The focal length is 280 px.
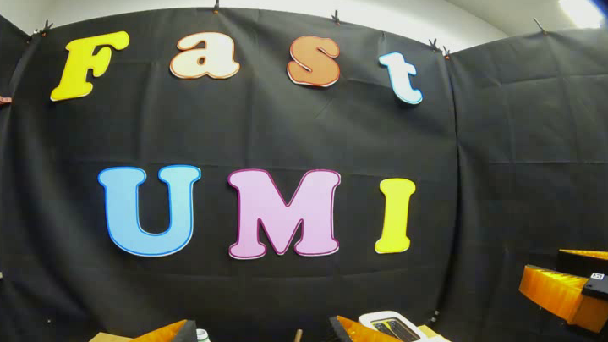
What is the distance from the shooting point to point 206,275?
718 millimetres

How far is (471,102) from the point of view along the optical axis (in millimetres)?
988

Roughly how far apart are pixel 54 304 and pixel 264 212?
86.3cm

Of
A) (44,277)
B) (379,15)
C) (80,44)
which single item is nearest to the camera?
(44,277)

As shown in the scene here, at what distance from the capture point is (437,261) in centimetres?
93.7

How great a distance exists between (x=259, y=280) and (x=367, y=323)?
36.3 centimetres

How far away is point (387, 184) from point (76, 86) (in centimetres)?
116.8

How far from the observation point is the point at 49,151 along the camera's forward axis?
605mm

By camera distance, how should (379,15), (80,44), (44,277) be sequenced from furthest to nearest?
(379,15), (80,44), (44,277)

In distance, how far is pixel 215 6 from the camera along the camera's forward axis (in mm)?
839

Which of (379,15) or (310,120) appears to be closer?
(310,120)

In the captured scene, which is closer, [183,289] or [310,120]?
[183,289]

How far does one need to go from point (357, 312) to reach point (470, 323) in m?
0.478

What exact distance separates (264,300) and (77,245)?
2.124ft

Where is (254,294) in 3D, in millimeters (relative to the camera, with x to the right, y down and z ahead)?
(-145, 432, 748)

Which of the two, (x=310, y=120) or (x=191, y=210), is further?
(x=310, y=120)

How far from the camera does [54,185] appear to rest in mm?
600

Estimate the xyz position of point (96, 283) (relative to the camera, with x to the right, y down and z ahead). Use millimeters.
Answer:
(-649, 396, 603)

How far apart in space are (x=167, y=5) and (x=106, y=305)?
129.8 cm

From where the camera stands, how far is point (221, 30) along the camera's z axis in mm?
828

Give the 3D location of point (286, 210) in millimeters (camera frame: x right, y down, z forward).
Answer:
(-52, 134, 805)

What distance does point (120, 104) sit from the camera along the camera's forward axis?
705 millimetres

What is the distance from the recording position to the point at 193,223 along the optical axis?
0.728 metres
